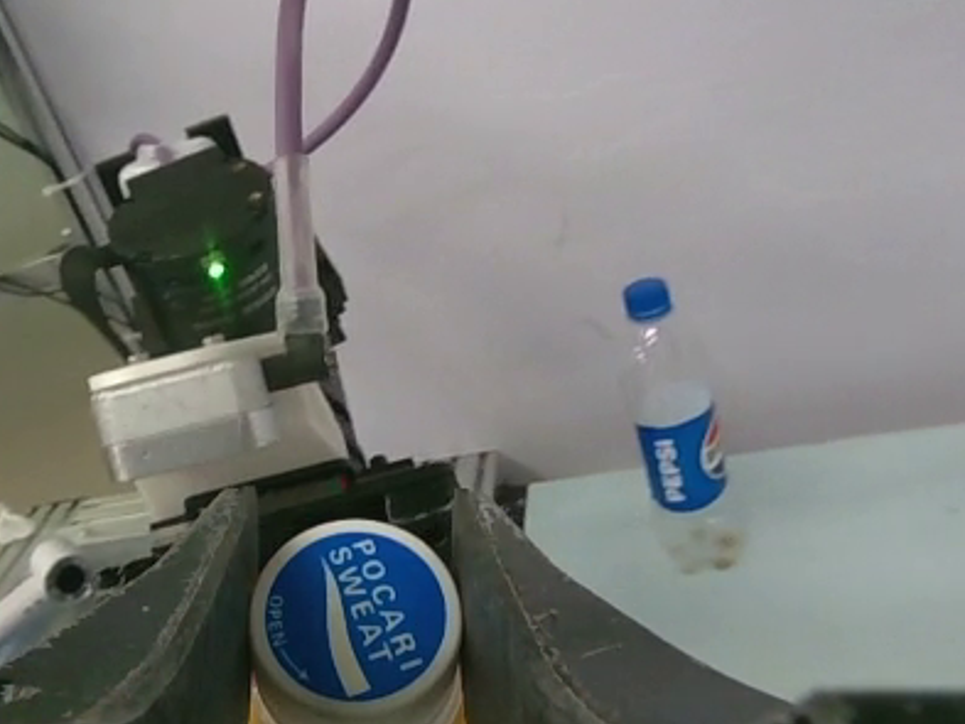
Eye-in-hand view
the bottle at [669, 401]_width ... 54 mm.
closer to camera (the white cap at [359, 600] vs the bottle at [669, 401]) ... The white cap.
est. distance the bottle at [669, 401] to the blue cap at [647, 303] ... 72 mm.
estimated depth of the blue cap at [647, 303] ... 641 mm.
